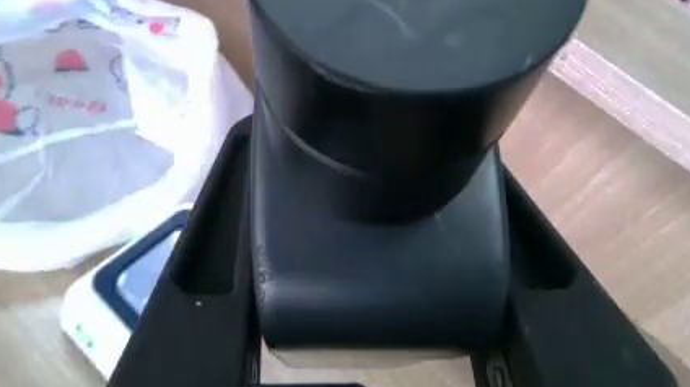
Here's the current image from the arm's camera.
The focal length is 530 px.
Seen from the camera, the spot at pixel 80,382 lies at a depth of 35 centimetres.
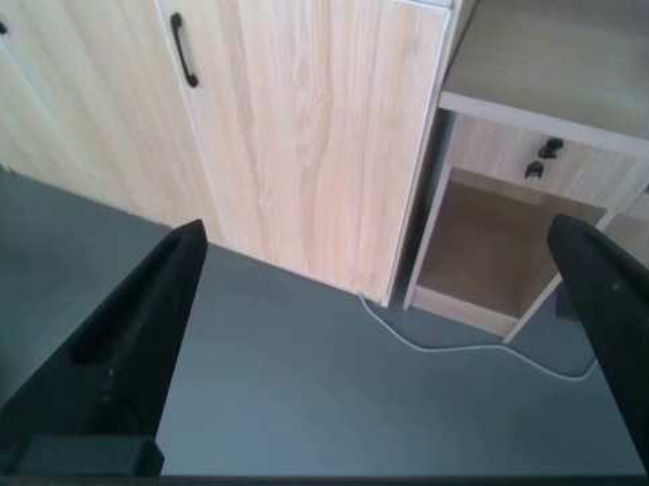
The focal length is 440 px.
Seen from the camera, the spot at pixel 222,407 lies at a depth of 103 centimetres.
